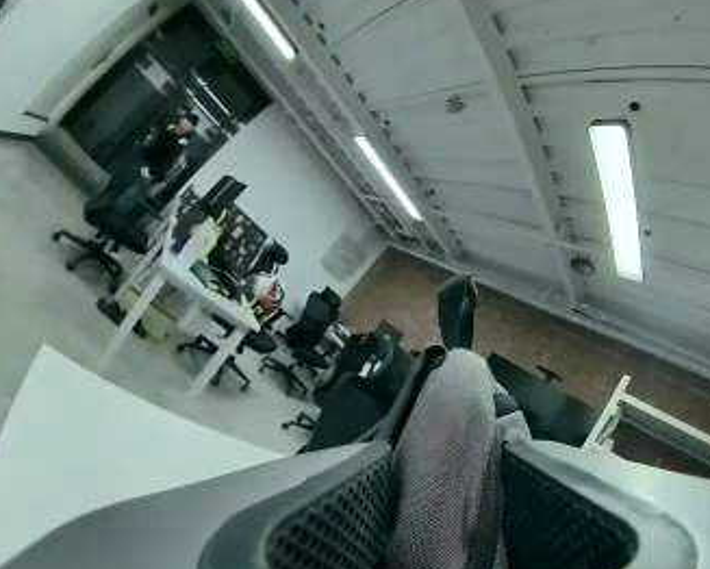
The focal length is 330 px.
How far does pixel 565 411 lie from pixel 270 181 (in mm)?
4534

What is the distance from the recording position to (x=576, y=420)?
7.047 feet

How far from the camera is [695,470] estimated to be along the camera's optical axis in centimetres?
148.0

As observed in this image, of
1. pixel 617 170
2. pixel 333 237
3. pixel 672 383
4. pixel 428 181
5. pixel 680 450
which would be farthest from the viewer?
pixel 333 237

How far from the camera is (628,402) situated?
177.4 centimetres

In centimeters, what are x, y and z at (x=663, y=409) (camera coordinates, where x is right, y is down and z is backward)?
(263.2, 115.2, -196.8)

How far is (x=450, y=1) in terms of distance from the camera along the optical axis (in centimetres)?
147.1

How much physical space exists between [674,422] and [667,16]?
8.145 ft

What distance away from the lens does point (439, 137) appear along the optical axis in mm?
3012

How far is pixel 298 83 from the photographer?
385.2 cm

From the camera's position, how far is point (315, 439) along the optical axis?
841mm

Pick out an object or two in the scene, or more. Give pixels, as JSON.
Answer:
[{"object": "grey mesh shoulder strap", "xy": [446, 546]}]

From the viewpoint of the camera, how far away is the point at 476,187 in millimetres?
3240

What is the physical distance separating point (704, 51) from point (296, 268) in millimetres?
5021

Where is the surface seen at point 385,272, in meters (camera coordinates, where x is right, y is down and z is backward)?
(0.504, -0.203, -5.606)

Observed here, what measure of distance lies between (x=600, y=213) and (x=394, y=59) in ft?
7.25

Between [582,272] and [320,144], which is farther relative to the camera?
[320,144]

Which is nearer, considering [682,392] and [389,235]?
[682,392]
